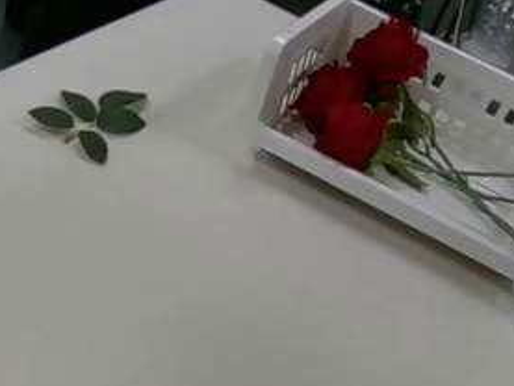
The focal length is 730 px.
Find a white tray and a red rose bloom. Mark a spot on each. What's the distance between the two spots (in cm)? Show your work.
White tray: pixel (477, 115), depth ~ 89.9 cm
Red rose bloom: pixel (353, 136), depth ~ 78.0 cm
Difference in the image plane ~ 18.3 cm
Depth difference = 89.9 - 78.0 = 11.9 cm
Straight-line distance = sqrt(difference in the image plane**2 + depth difference**2) = sqrt(18.3**2 + 11.9**2) = 21.8 cm
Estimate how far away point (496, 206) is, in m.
0.844
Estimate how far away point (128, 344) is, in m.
0.545
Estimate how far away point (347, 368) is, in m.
0.594
